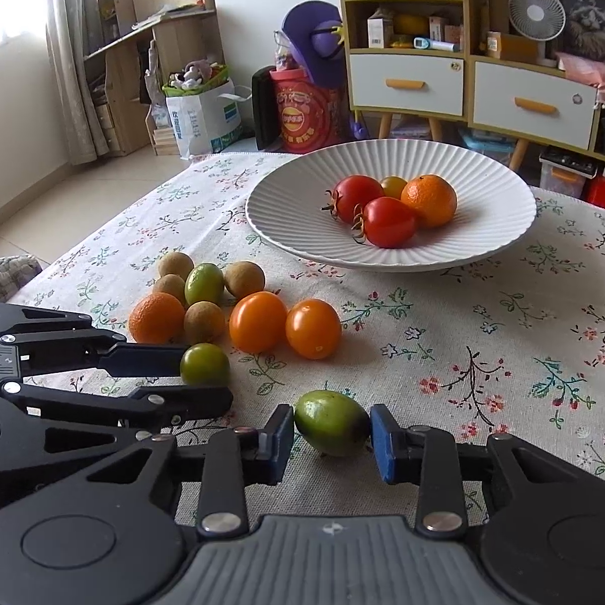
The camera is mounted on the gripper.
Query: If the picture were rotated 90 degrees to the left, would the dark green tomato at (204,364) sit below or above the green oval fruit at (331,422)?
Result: Below.
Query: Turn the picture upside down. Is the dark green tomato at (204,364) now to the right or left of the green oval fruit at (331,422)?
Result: Right.
